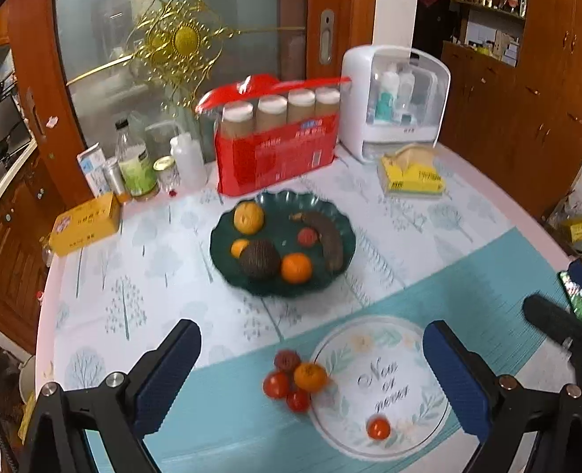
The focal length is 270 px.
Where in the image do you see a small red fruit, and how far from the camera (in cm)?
(306, 236), 43.6 cm

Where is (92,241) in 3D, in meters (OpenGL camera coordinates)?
(-0.433, -0.007, -0.478)

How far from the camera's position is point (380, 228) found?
0.49 m

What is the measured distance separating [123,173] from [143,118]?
156 mm

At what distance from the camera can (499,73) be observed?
4.047ft

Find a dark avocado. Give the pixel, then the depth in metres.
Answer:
(259, 258), 0.377 metres

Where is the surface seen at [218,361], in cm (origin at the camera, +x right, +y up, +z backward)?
(-9.8, -16.3, -32.5)

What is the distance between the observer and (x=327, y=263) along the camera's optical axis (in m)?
0.39

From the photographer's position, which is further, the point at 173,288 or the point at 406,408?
the point at 173,288

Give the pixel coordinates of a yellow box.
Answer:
(84, 224)

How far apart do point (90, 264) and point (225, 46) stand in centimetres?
56.0

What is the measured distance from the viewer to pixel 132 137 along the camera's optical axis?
0.48 meters

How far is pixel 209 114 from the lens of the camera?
0.41 meters

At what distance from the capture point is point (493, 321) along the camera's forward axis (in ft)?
1.11

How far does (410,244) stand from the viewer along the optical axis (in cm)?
46.0

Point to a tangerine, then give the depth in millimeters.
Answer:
(295, 268), 385 millimeters

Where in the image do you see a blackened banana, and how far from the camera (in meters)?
(328, 240), 0.422 meters

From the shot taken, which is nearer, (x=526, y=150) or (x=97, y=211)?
(x=97, y=211)

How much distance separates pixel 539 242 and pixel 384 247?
1.403ft

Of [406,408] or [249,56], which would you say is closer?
[406,408]

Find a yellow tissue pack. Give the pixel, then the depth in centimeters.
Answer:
[412,177], 51.9 centimeters

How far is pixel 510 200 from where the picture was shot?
559mm

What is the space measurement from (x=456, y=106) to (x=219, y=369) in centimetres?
236.0
